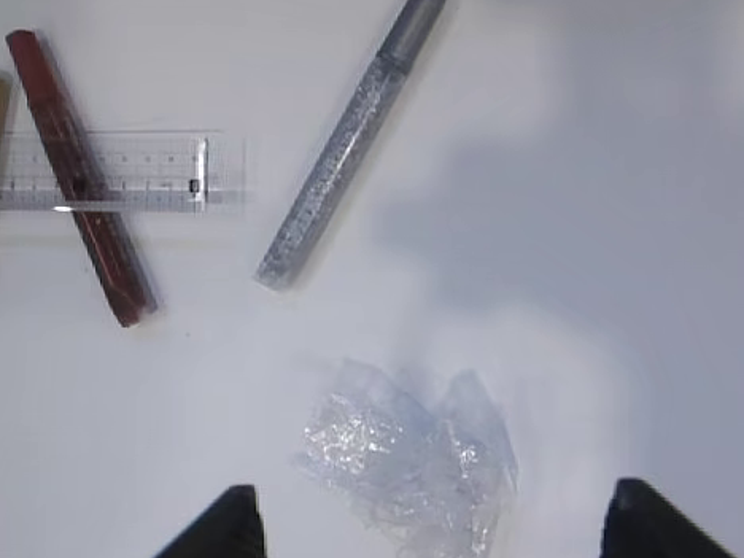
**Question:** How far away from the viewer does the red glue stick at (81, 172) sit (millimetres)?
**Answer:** roughly 321 mm

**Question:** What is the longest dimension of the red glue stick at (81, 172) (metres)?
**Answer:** roughly 0.128 m

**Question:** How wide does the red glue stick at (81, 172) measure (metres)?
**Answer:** roughly 0.017 m

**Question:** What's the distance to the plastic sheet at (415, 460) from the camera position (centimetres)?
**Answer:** roughly 30.4 cm

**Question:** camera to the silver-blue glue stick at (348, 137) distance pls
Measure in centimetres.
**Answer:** roughly 29.7 cm

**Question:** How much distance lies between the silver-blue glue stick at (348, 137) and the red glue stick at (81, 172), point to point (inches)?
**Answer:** roughly 4.5 in

